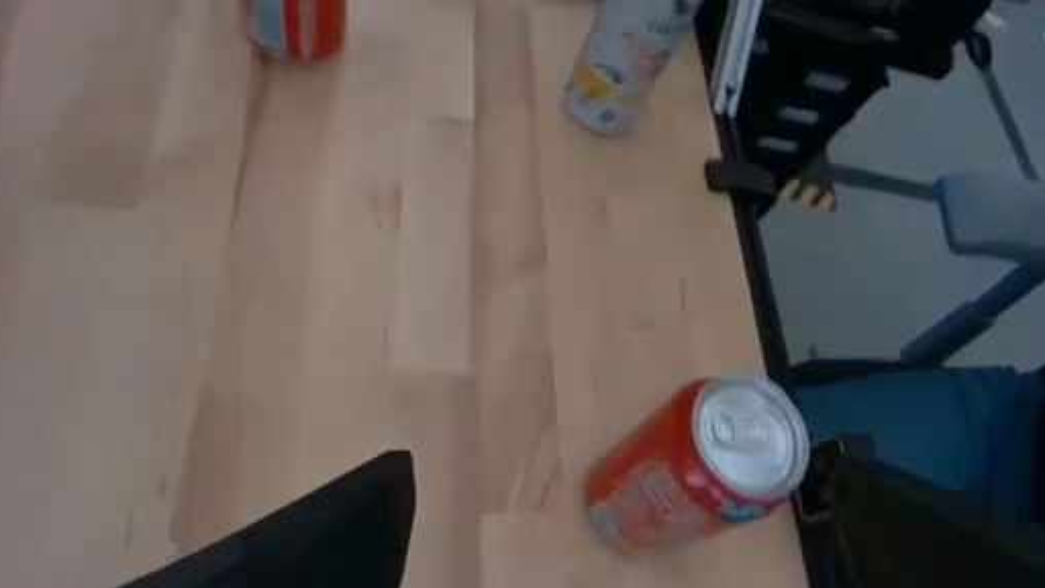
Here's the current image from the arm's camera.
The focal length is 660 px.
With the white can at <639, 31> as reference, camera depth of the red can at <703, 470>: closer.
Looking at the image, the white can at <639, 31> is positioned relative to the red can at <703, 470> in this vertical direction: up.
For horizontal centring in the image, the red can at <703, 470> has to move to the left.
